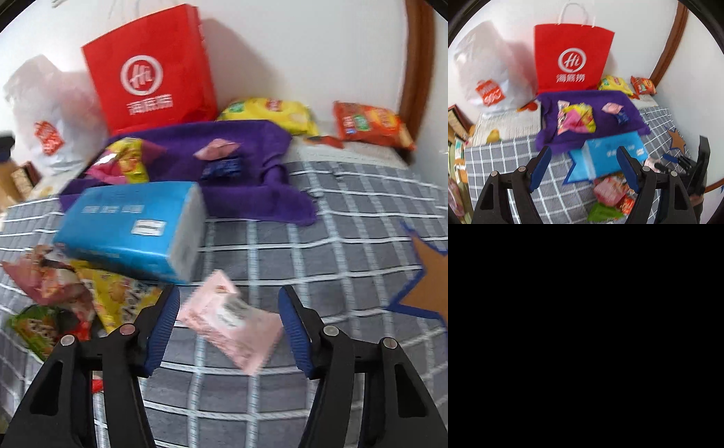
<question>Depth to the tissue pack seen at (613, 155), please. In centimetres, please. Digits only.</question>
<answer>21.9</answer>
<question>Depth to point (548, 42), please. In centimetres, please. Digits only.</question>
<answer>21.7</answer>
<question>Depth to point (552, 150), please. In centimetres, please. Digits only.</question>
<answer>23.4</answer>
<question>Depth to point (580, 129), please. In centimetres, please. Digits only.</question>
<answer>28.6</answer>
